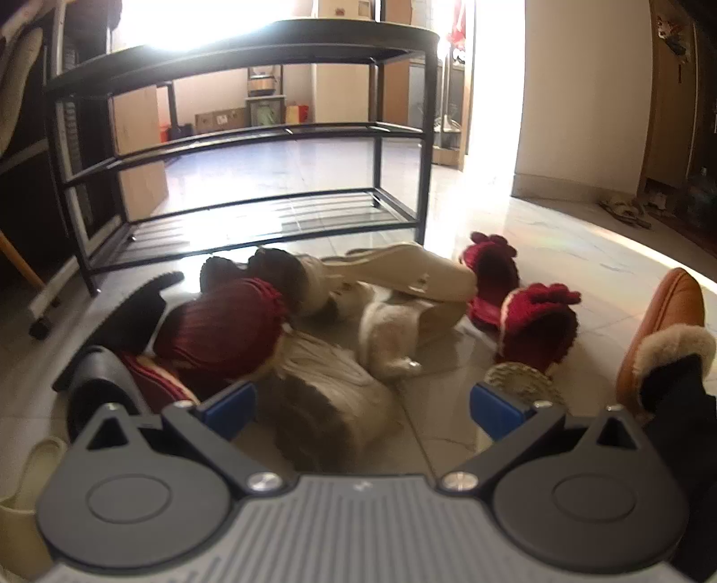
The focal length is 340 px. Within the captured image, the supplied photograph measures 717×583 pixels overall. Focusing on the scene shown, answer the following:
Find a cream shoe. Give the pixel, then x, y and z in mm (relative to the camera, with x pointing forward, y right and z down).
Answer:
(421, 274), at (437, 82, -42)

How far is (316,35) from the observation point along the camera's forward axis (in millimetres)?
422

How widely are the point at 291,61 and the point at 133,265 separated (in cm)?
60.5

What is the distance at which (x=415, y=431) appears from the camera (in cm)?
34.4

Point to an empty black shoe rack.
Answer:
[251,130]

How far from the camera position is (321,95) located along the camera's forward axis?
7.787 feet

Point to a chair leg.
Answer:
(18, 260)

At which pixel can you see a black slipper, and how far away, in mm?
[97, 390], 247 mm

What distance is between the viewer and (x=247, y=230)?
2.568ft

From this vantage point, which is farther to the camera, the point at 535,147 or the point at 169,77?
the point at 535,147

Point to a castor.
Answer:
(41, 330)

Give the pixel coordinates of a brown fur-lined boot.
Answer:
(668, 332)

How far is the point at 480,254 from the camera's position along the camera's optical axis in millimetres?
538

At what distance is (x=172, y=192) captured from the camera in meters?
1.221

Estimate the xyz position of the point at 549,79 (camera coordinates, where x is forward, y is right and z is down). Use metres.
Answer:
(0.906, 0.732, -0.877)

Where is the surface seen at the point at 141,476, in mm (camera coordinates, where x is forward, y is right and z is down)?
(52, -46, 36)

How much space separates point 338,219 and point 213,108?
2.526 meters

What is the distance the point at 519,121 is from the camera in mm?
1004

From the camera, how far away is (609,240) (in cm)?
87.4

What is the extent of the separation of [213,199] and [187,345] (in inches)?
35.42

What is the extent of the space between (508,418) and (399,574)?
3.11 inches

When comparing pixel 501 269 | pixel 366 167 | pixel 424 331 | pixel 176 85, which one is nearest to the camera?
pixel 424 331

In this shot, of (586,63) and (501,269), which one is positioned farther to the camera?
(586,63)
